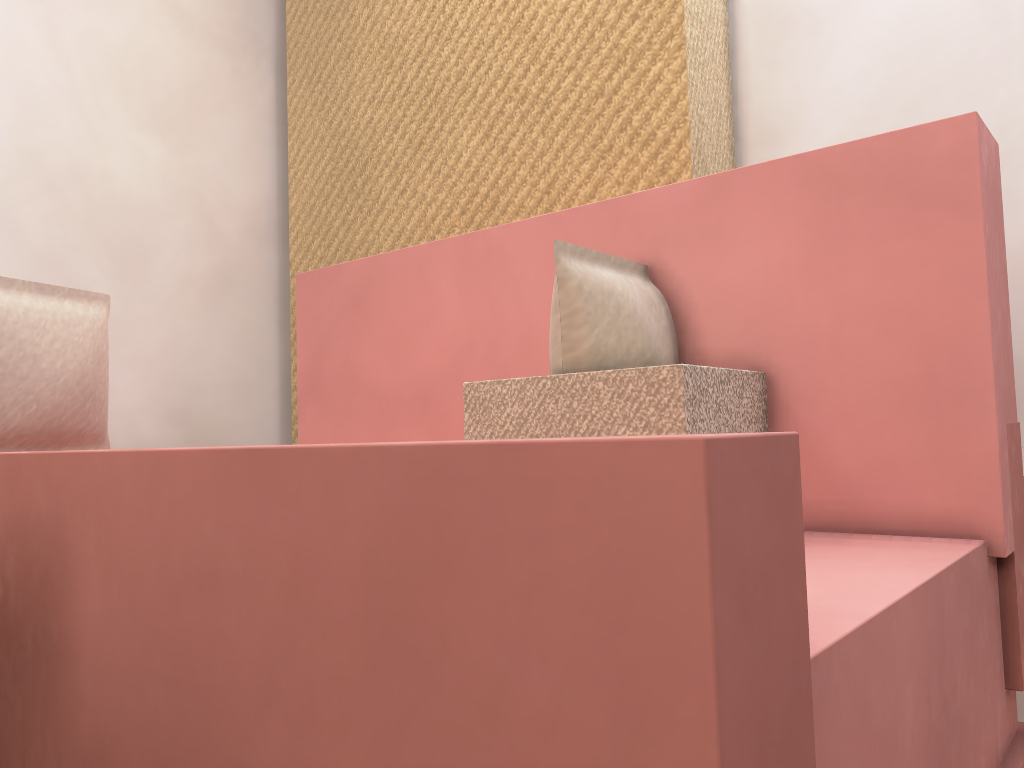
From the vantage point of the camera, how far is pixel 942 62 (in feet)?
4.908

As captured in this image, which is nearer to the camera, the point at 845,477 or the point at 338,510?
the point at 338,510

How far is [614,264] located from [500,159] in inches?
30.89

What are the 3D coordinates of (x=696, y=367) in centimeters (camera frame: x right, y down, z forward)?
(22.2, -2.0, 98.6)

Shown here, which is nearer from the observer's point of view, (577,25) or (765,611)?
(765,611)

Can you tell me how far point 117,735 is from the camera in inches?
27.61

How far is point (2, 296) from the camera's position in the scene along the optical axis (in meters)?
1.294

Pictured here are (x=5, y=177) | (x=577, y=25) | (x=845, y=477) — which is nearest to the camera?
(x=845, y=477)

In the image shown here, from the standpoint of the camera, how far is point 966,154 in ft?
3.287

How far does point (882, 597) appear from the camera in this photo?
0.674 m

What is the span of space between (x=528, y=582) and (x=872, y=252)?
83.6 centimetres

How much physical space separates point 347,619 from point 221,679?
6.18 inches

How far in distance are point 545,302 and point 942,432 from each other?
0.646m

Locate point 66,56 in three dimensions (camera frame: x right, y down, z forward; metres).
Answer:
(-1.086, -0.799, 1.995)

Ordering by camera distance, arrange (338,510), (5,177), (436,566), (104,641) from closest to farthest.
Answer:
1. (436,566)
2. (338,510)
3. (104,641)
4. (5,177)

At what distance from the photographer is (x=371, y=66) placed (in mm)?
2176

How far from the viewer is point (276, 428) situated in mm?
2394

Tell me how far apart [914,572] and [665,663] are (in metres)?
0.515

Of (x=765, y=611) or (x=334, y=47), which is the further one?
(x=334, y=47)

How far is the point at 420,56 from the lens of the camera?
6.756ft

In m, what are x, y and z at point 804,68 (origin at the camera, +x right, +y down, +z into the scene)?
(0.592, -0.639, 1.656)

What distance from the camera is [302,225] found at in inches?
92.37

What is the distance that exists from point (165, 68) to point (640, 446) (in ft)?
7.343
